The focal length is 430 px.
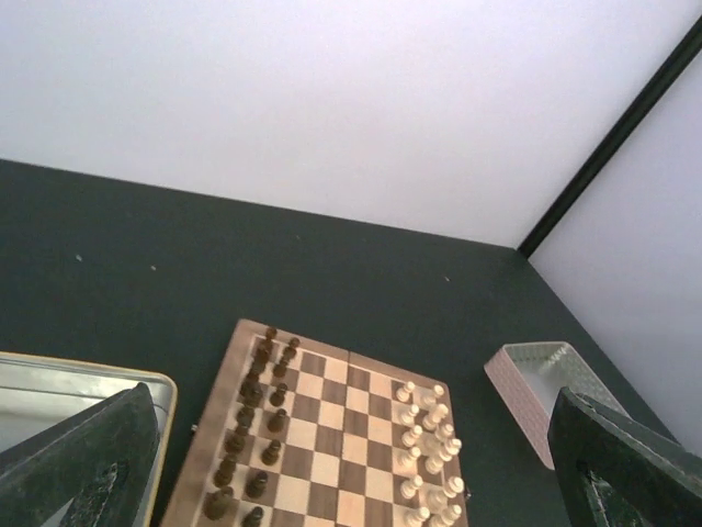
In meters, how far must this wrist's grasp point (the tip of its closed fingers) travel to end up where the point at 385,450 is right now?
0.40

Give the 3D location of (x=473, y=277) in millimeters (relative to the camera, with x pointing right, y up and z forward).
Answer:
(244, -22, 871)

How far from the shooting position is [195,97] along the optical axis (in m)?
0.65

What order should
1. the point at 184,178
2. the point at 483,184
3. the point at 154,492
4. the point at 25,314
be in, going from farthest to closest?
1. the point at 483,184
2. the point at 184,178
3. the point at 25,314
4. the point at 154,492

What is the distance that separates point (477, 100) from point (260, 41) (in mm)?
399

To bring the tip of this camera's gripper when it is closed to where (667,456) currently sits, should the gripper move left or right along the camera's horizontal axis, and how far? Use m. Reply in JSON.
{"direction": "right", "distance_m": 0.046}

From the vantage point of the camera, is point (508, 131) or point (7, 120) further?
point (508, 131)

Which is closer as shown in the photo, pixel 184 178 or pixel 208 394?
pixel 208 394

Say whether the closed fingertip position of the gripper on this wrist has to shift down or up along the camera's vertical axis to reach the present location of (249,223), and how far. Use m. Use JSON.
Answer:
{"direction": "up", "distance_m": 0.104}

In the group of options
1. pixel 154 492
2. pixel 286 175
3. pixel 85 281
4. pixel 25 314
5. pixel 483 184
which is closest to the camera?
pixel 154 492

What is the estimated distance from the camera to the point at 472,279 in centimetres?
86.4

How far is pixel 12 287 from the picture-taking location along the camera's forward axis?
46.3 centimetres

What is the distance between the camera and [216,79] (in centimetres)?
64.2

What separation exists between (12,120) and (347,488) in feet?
2.18

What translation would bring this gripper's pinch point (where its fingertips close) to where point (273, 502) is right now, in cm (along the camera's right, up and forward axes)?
(-7.1, -17.6, 28.3)

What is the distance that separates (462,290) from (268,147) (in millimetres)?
440

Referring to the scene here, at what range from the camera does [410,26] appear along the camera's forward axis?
2.181 feet

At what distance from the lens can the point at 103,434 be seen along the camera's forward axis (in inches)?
2.97

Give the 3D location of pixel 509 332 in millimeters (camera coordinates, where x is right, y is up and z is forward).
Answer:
(283, -118, 775)

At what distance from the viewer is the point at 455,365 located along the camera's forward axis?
65.1 centimetres

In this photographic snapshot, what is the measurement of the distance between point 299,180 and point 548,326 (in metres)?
0.56

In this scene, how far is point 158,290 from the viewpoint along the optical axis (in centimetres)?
53.7

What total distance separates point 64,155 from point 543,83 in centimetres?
83.2

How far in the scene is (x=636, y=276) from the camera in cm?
86.4

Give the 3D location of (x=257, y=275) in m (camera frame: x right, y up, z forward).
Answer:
(-0.139, -0.013, 0.628)

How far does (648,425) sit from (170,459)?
0.78 meters

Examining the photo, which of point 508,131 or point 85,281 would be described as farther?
point 508,131
